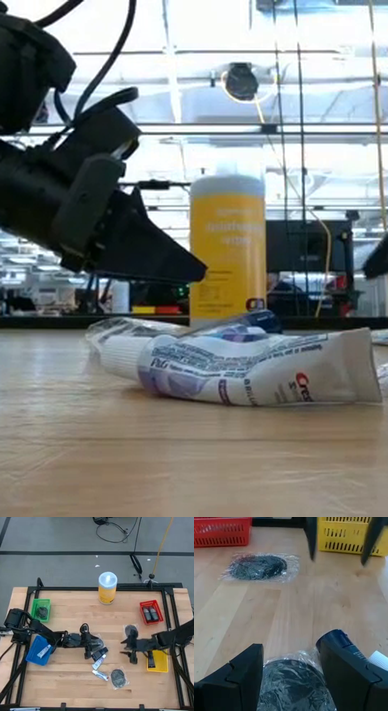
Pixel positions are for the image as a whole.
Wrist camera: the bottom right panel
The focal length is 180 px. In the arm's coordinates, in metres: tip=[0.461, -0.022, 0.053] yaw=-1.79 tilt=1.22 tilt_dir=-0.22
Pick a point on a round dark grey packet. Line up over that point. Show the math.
Round dark grey packet: pixel (289, 678)
Where the gripper would land: (287, 687)
Offset right in the picture ≈ 0.001 m
Offset up in the picture ≈ 0.007 m
Picture right, in the arm's axes = (cos(yaw), sin(yaw)) = (cos(-1.79), sin(-1.79)) = (-0.217, -0.976)
Picture up, in the arm's axes = (-sin(yaw), cos(yaw)) = (0.976, -0.217)
Move = offset right × picture right + offset up × picture up = 0.001 × (-0.217, -0.976) + 0.007 × (0.976, -0.217) = (0.007, -0.002) m
Goal = tip + move = (0.461, -0.022) + (0.007, -0.002) = (0.468, -0.024) m
Length of the move = √(0.007² + (-0.002)²) = 0.007 m
Lined up already (within 0.02 m)? 0.007 < 0.02, so yes
